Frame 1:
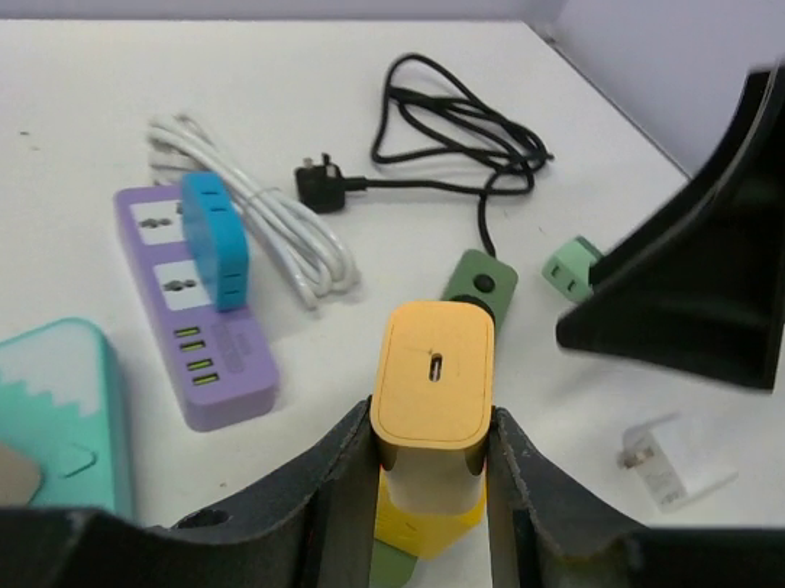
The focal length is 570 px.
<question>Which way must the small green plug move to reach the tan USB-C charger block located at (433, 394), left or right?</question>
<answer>left</answer>
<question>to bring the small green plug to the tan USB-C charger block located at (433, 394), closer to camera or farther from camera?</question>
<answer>closer</answer>
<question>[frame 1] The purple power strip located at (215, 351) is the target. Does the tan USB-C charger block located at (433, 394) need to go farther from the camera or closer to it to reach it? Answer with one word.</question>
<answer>farther</answer>
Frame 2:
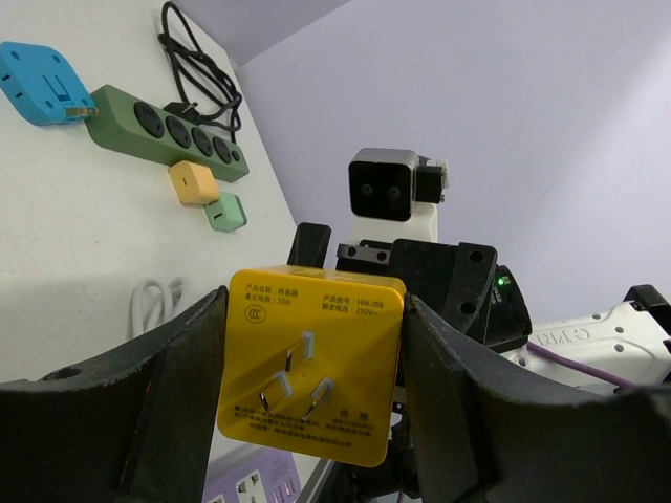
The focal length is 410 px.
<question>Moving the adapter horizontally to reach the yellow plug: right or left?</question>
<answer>right</answer>
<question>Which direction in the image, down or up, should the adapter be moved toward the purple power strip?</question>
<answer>down</answer>
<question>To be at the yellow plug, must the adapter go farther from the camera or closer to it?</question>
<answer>farther</answer>
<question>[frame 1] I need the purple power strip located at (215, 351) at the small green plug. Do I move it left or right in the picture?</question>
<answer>right</answer>
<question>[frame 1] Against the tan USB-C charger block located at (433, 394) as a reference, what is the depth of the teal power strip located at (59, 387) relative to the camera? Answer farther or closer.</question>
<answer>farther</answer>
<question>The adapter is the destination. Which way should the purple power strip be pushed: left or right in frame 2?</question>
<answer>left</answer>
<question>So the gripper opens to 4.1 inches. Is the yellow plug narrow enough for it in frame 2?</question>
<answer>yes</answer>
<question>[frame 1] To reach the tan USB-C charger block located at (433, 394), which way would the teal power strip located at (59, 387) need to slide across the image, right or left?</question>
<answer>right</answer>
